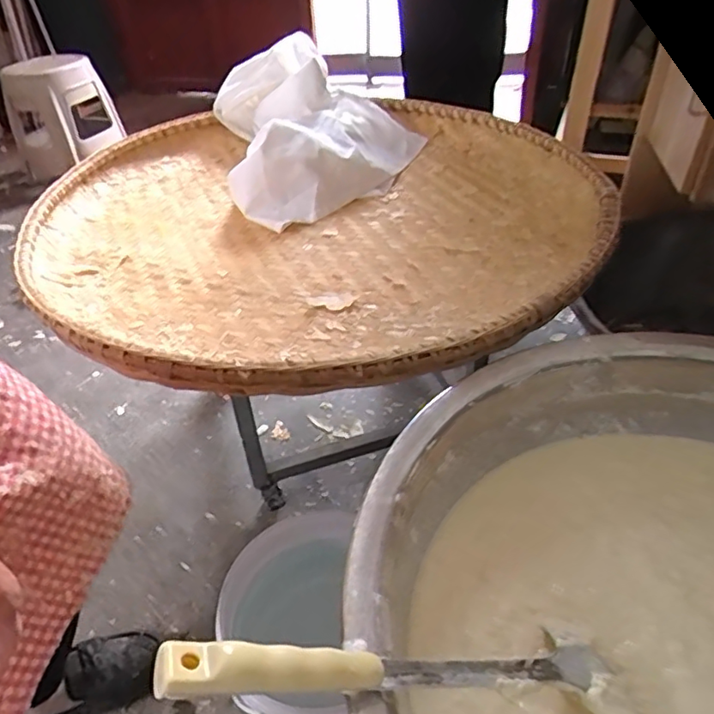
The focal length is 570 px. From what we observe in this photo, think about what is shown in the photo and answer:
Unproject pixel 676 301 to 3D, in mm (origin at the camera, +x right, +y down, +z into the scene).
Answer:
(655, -113, 1172)

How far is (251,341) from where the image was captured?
62.6cm

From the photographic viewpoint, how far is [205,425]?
3.477 ft

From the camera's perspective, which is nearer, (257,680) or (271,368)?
(257,680)

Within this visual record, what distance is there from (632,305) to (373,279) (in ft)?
2.645

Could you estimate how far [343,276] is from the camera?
2.353ft

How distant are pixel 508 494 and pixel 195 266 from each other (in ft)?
1.624

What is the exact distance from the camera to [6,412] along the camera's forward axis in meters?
0.431

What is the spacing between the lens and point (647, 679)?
416 millimetres

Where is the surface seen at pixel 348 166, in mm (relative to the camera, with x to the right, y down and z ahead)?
(-13, -293, 879)

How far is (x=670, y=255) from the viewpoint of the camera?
1.069 metres

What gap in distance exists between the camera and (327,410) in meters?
1.065

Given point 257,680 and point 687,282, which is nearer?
point 257,680

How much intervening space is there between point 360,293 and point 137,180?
0.540m

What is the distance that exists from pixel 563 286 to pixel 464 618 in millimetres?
328

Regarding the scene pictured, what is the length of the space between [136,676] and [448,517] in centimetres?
46.1

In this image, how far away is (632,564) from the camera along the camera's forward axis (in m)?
0.478

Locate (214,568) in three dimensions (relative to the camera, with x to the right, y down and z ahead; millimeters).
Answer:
(-207, 308, 820)

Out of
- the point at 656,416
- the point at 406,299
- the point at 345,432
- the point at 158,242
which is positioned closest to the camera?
the point at 656,416

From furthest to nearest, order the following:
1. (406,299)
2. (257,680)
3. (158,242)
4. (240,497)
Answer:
(240,497) → (158,242) → (406,299) → (257,680)

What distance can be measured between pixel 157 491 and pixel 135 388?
0.263 meters

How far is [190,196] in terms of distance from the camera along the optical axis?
3.078 feet

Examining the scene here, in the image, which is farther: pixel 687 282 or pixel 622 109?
pixel 622 109
